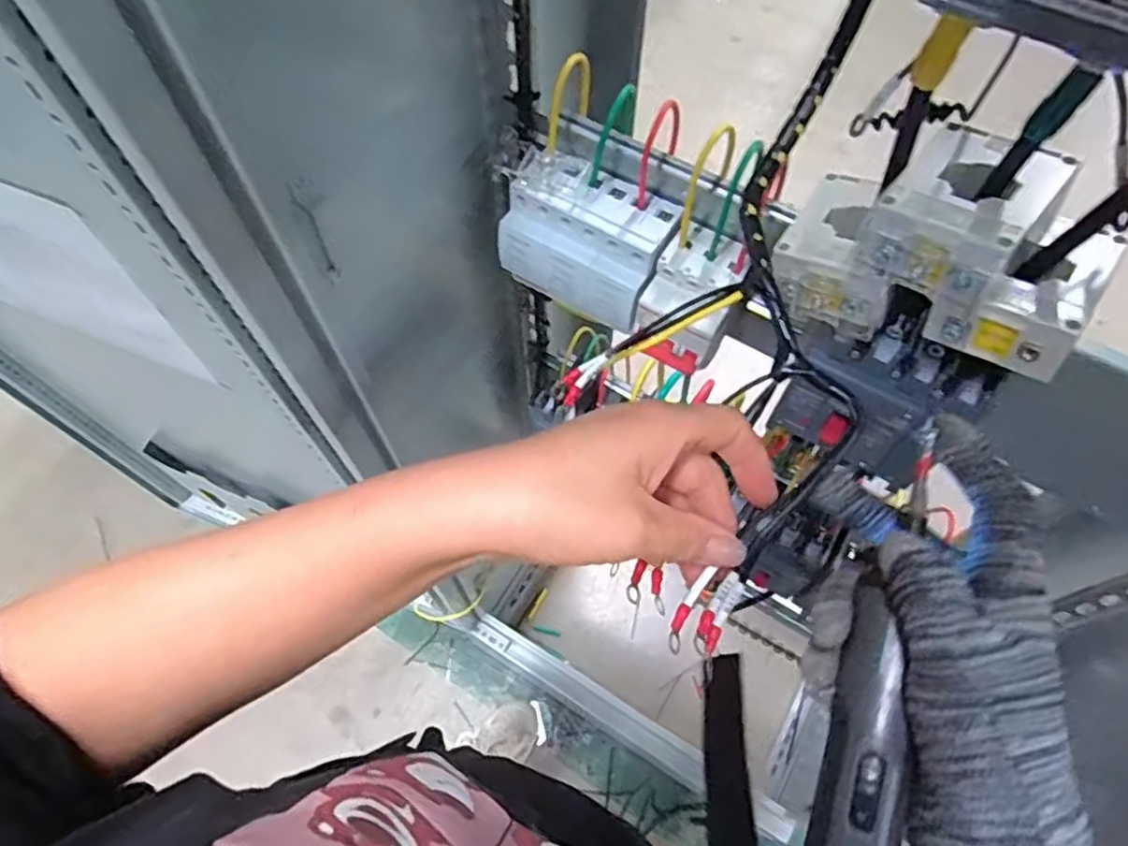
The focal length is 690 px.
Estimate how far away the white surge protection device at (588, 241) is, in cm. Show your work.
Endpoints: (508, 197), (656, 269)
True size ≈ 11.5 cm
Size in the image = √((656 - 508)² + (269 - 197)²) = 165 px
Depth = focal length · true size / size in the image = 690 · 11.5 / 165 = 48.1 cm
